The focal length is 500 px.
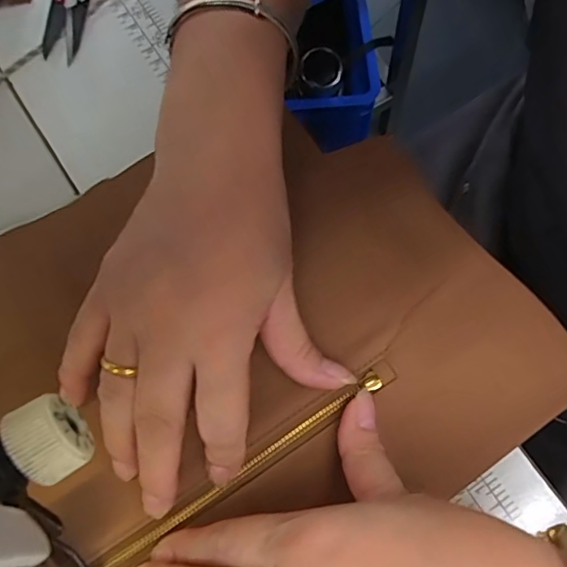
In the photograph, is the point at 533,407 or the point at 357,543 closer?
the point at 357,543

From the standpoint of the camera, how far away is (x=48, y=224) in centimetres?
28.3

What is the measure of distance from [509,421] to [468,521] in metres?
0.079

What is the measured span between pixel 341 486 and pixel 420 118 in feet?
4.565

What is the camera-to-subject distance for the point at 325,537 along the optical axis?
16.8 centimetres

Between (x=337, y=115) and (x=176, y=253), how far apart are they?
663 millimetres

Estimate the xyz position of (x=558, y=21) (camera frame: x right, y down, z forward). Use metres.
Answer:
(0.128, -0.121, 0.236)

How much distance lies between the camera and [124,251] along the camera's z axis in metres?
0.218

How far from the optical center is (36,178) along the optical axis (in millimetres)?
295

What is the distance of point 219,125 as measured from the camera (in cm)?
22.8

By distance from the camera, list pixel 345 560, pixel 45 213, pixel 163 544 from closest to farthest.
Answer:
pixel 345 560
pixel 163 544
pixel 45 213

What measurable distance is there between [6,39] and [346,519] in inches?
13.26

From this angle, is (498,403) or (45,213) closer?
(498,403)

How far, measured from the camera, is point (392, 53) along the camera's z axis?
3.007ft

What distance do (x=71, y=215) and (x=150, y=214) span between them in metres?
0.089

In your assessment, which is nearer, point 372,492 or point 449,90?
point 372,492

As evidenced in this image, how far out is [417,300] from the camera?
25.5cm

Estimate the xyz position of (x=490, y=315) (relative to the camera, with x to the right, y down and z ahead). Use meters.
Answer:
(0.107, 0.017, 0.252)

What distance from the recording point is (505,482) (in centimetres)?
22.8

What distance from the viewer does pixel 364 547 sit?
16.3 centimetres

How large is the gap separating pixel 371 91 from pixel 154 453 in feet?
2.374

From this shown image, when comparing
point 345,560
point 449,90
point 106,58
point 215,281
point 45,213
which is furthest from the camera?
point 449,90

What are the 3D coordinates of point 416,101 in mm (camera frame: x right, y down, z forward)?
(364, -490, 1393)
